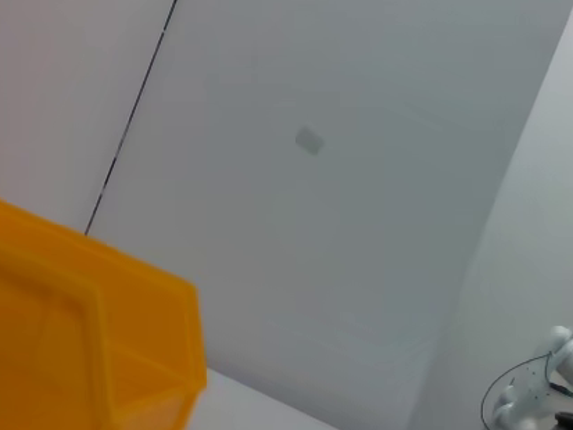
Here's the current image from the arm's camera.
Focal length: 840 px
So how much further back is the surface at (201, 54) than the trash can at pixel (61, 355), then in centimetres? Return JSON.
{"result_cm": 45.3}
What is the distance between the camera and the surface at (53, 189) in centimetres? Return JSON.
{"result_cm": 84.0}
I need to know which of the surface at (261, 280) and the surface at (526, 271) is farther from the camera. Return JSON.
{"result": "surface at (526, 271)"}
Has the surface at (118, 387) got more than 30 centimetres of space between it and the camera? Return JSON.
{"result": true}
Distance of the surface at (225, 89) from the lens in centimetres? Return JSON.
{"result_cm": 90.7}
